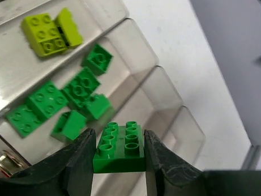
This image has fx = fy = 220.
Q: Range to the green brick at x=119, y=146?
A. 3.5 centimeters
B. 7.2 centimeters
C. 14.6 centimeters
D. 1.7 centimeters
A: C.
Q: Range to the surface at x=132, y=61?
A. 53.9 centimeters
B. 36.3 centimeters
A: B.
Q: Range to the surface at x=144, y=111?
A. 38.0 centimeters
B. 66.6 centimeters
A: A.
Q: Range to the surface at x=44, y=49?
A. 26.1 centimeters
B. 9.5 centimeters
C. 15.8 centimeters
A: A.
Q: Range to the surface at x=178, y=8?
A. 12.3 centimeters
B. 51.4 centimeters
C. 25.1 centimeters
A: B.
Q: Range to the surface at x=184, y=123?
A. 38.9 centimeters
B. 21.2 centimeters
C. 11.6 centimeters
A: A.
